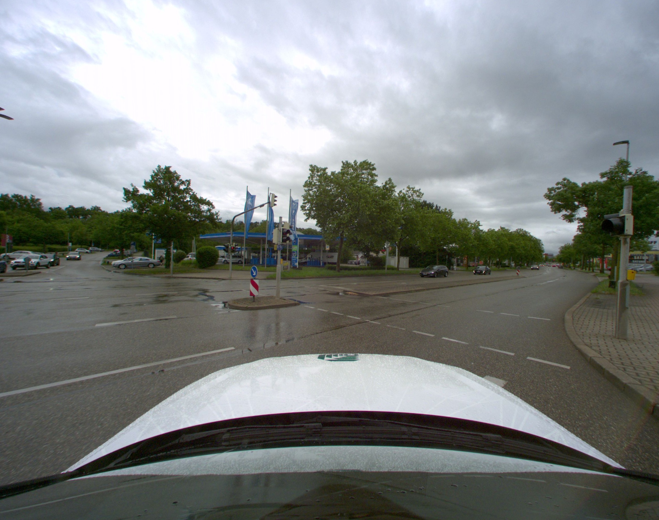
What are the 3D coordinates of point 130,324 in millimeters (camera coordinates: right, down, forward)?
(-4491, 1442, 5761)

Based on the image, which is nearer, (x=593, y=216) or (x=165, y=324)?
(x=165, y=324)

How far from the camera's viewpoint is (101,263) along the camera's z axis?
140 feet

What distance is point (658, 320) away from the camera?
6268 millimetres

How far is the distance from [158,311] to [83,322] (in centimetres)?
160

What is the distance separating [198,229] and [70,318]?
26.0 meters

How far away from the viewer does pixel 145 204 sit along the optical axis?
24201mm

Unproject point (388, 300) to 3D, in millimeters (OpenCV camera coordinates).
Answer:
(2367, 1625, 9910)

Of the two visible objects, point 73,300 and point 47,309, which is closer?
point 47,309

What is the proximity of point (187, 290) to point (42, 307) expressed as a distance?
495 centimetres

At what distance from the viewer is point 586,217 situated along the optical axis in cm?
1554

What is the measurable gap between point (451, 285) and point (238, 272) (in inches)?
780

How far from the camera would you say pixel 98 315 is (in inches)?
257

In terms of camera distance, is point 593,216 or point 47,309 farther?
point 593,216

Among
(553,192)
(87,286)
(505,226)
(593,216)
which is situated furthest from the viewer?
(505,226)

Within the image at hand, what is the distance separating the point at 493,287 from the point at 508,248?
59752 millimetres

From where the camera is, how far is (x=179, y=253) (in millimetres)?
38892

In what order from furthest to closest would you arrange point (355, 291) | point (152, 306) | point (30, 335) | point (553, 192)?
point (553, 192)
point (355, 291)
point (152, 306)
point (30, 335)

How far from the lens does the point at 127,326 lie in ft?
18.6

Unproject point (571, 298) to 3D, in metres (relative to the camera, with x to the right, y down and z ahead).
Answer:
(11.09, 1.74, 11.16)

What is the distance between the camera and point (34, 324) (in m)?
5.60

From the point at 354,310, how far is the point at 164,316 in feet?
17.3

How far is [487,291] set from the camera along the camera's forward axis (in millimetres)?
13754
